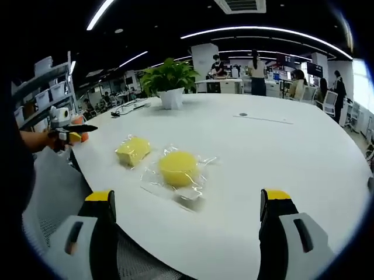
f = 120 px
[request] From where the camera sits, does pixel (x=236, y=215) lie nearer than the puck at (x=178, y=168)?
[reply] Yes
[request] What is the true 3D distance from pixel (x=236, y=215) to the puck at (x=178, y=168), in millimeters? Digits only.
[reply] 137
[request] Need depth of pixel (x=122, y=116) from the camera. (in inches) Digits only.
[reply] 35
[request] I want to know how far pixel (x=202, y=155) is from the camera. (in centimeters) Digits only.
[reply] 32
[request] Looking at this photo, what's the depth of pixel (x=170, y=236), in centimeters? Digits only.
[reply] 14
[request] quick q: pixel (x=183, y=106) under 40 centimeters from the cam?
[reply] No
